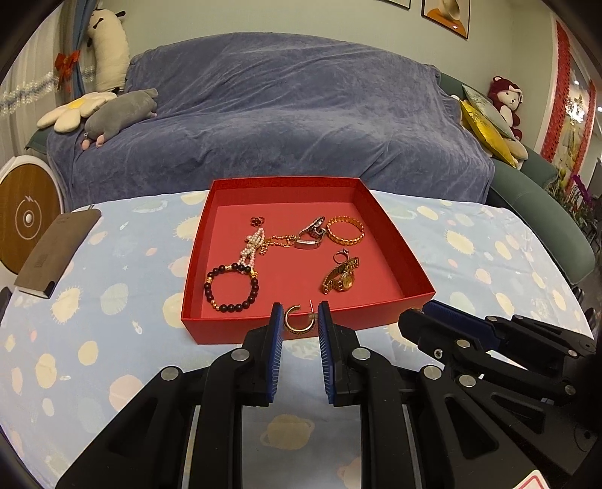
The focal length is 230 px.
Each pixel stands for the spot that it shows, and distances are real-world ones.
- Distance (point x=445, y=193, point x=307, y=87): 83.9 centimetres.
- distance between point x=415, y=397 and point x=142, y=292: 28.7 centimetres.
- est. distance point x=341, y=320 to point x=431, y=350: 11.1 centimetres.
- distance from camera to point x=341, y=320: 20.3 centimetres.
- point x=445, y=193 observed depth: 90.1 centimetres.
